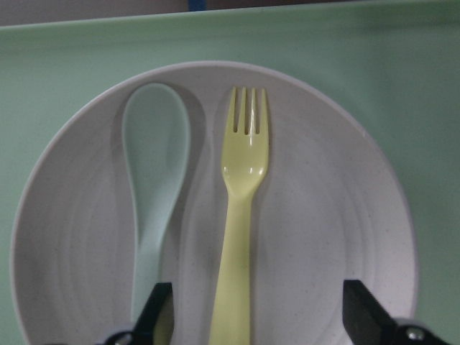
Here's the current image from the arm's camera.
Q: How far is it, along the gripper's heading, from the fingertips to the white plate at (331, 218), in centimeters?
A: 2.4 cm
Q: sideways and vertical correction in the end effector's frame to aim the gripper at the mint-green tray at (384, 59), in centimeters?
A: right 7.3 cm, up 11.9 cm
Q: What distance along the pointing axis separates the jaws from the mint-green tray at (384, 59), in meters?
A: 0.040 m
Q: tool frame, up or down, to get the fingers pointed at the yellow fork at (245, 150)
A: up
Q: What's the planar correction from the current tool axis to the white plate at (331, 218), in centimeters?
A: right 4.2 cm, up 3.1 cm
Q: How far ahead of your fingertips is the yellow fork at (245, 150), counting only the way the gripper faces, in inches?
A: 1.0 in
